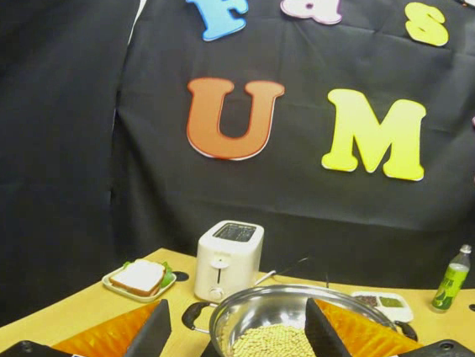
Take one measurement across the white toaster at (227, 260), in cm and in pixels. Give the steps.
Actual span: about 12.8 cm
Edge pixels: (197, 257), (258, 265)
Span in pixels = sqrt((258 - 197)^2 + (265 - 257)^2) = 62 px
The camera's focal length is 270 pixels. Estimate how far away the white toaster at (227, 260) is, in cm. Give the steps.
Distance from the camera = focal length * actual span / span in pixels = 270 * 12.8 / 62 = 55.7 cm
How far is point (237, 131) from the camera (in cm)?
81.7
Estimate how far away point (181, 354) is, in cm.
34.4
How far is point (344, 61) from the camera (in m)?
0.724
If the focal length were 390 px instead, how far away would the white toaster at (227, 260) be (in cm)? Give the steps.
Distance from the camera = focal length * actual span / span in pixels = 390 * 12.8 / 62 = 80.5 cm
